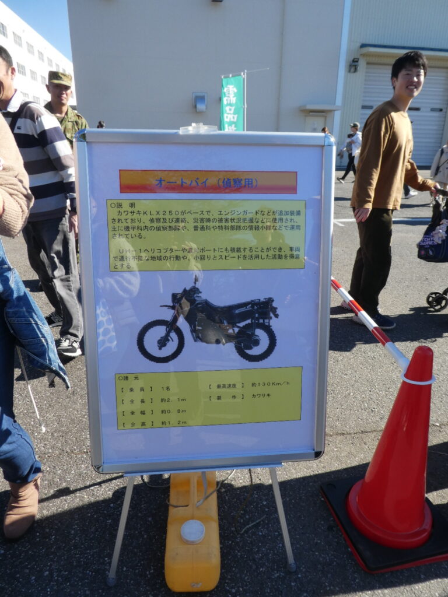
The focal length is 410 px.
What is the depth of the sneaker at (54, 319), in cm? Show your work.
Edge pixels: (51, 312), (60, 326)
True size across the view ≈ 12.0 cm
Size in pixels = √((60 − 51)² + (326 − 312)²) = 17 px
Distance = focal length × true size ÷ size in pixels = 410 × 12.0 ÷ 17 = 289.4 cm
